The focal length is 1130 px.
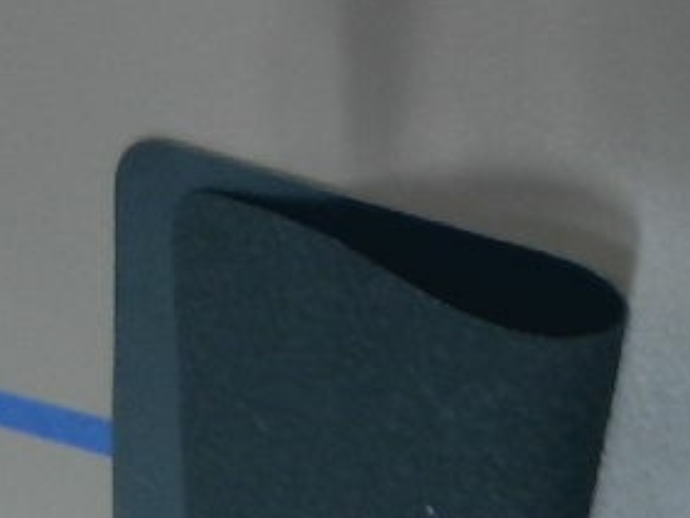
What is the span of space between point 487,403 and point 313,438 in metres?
0.04

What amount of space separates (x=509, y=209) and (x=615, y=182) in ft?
0.06

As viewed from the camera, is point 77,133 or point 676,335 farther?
point 77,133

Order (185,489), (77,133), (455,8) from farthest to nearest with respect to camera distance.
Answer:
(185,489) → (77,133) → (455,8)

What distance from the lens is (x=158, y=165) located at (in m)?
0.22

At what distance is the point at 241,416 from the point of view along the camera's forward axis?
0.744 ft

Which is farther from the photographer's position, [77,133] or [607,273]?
[77,133]

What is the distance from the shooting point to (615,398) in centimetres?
19.9

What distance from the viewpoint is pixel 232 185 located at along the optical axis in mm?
212

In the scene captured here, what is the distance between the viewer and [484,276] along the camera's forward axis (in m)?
0.20

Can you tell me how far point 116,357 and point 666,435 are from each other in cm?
11.4

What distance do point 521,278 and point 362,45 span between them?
0.158 ft

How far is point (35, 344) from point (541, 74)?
13.2cm

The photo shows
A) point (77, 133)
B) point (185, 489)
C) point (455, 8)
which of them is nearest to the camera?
point (455, 8)

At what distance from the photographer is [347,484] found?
212mm

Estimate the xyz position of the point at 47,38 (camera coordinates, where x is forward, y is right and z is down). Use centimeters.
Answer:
(21.6, -5.6, -4.2)

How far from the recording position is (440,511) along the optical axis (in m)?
0.20

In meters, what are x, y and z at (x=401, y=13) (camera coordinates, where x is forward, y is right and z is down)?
(0.185, 0.009, -0.041)

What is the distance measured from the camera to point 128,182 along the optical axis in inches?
8.74

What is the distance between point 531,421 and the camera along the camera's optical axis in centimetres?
18.2

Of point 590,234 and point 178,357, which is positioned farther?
point 178,357

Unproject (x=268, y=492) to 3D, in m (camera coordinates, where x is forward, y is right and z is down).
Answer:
(0.229, -0.015, 0.046)
